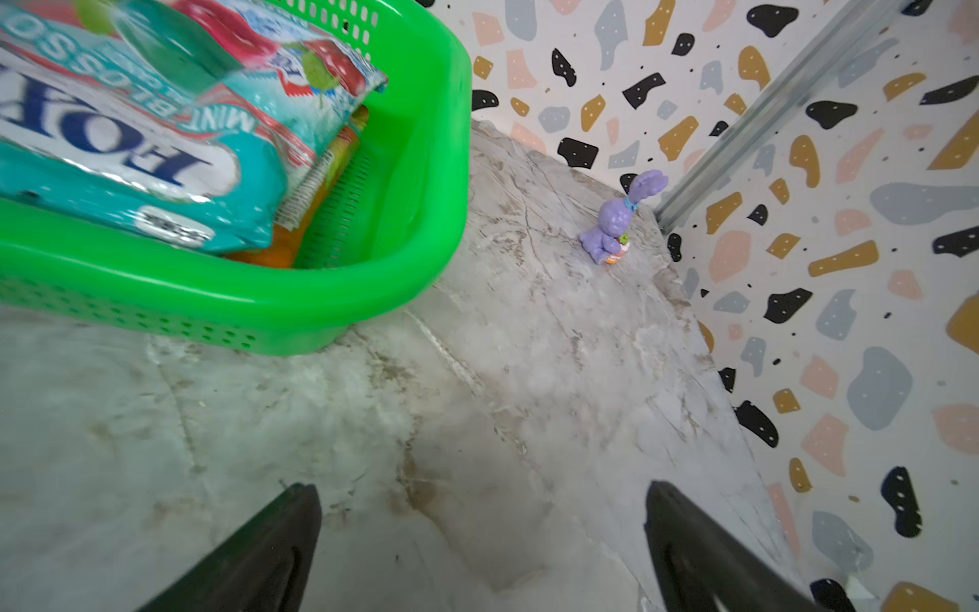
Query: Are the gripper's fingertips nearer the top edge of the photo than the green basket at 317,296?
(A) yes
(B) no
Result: (B)
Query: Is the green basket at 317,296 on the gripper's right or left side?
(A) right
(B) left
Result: (B)
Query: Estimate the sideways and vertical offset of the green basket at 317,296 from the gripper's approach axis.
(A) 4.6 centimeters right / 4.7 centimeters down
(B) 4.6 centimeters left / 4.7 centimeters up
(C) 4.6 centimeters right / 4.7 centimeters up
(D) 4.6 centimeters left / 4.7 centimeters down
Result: (B)
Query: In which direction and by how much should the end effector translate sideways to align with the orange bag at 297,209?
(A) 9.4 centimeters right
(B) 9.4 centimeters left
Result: (B)
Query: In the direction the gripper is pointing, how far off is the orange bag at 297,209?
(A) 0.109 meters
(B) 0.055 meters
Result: (A)
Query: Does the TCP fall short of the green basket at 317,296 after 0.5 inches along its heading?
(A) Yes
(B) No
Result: (A)
